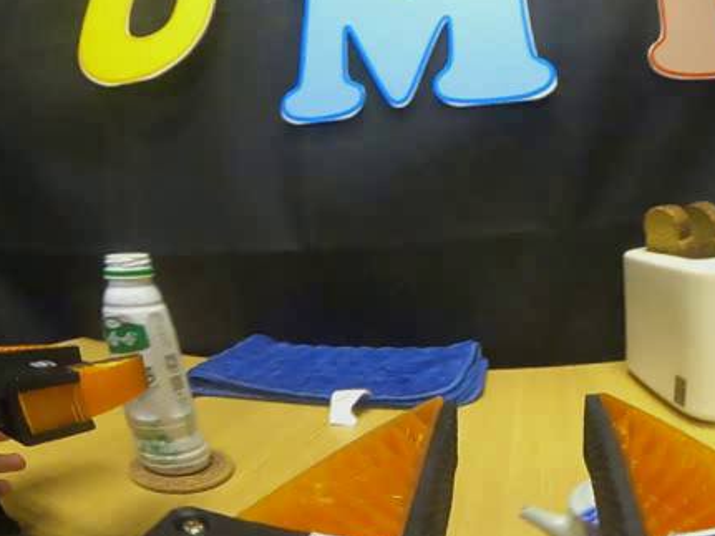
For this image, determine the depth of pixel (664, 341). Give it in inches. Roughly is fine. 17 in
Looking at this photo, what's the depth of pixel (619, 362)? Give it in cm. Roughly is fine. 60 cm
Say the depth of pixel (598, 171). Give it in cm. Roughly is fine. 58 cm
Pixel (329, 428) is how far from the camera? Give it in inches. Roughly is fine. 20 in
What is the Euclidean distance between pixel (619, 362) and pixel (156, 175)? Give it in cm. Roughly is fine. 69 cm
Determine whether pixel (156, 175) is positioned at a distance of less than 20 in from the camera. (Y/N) N
